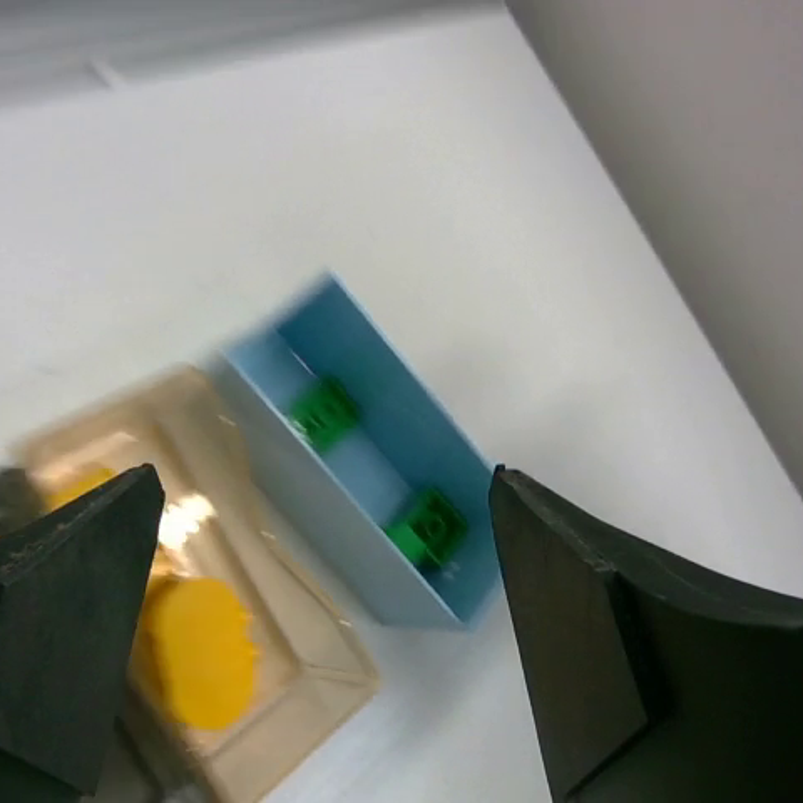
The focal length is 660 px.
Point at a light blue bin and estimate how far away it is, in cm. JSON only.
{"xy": [340, 497], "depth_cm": 30.5}
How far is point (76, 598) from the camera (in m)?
0.11
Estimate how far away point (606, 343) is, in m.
0.53
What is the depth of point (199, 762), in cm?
29.1
